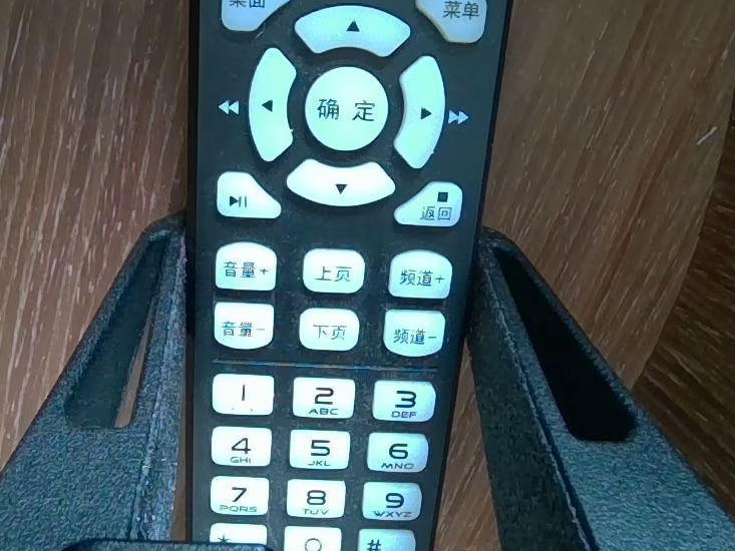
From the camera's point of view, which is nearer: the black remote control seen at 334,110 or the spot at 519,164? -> the black remote control seen at 334,110
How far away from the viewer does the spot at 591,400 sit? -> ~3.8 inches
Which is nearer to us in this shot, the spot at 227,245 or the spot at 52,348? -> the spot at 227,245
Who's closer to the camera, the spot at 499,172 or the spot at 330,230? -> the spot at 330,230
